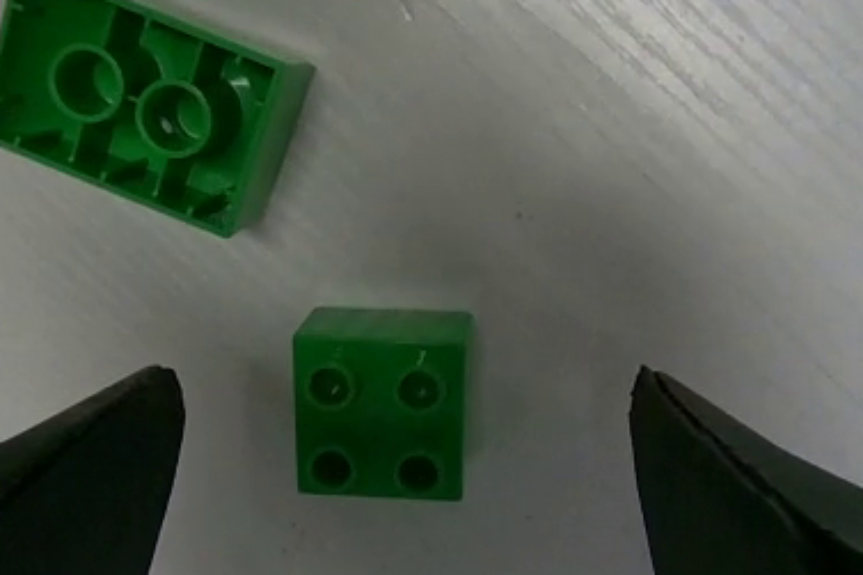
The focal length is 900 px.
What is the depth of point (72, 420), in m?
0.115
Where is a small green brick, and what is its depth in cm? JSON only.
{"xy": [381, 404], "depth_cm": 16.3}
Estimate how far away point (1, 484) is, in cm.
9.2
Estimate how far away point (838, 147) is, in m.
0.164
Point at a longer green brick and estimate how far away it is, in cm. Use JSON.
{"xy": [143, 120], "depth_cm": 15.1}
